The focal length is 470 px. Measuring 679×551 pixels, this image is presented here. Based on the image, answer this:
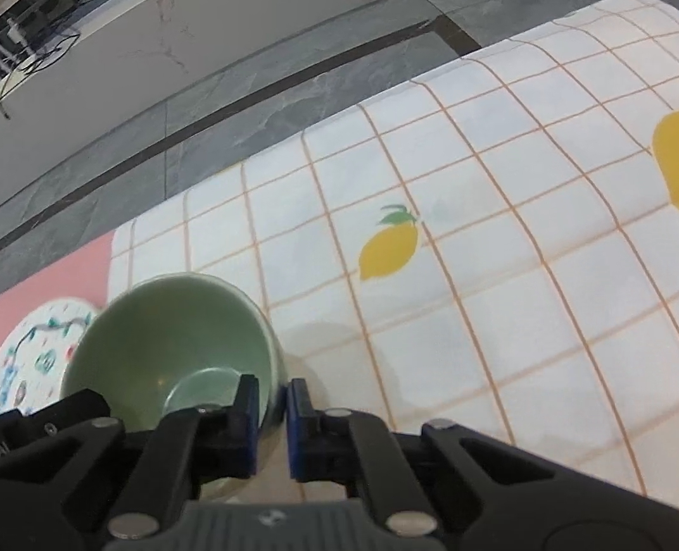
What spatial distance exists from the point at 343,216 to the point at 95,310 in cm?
18.4

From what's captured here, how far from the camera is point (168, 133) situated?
1180 mm

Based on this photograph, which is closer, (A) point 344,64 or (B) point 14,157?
(A) point 344,64

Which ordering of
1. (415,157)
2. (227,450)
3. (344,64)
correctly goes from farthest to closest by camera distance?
(344,64) > (415,157) > (227,450)

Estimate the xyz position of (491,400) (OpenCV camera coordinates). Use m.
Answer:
(0.072, 0.057, 0.209)

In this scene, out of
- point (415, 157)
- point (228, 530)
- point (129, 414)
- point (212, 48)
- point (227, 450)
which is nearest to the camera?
point (228, 530)

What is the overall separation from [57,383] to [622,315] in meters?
0.353

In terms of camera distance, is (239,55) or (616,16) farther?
(239,55)

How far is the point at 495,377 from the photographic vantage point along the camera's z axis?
0.213 metres

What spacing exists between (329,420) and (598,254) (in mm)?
193

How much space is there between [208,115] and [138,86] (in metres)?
0.281

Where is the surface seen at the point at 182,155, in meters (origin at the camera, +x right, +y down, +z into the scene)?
(-0.384, -0.301, 1.105)

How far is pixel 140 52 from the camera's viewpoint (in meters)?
1.133

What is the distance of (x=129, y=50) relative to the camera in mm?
1117

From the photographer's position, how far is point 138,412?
0.590ft

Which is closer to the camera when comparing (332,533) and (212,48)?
(332,533)

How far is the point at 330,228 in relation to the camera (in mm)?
289

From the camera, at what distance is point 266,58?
121.3cm

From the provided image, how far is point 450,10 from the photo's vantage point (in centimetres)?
108.1

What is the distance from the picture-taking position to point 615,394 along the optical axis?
18.9 centimetres

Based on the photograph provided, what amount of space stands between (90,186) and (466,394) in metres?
1.270

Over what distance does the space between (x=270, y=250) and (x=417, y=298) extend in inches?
3.97

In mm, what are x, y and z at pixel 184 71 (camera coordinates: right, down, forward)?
(-432, -593, 1229)
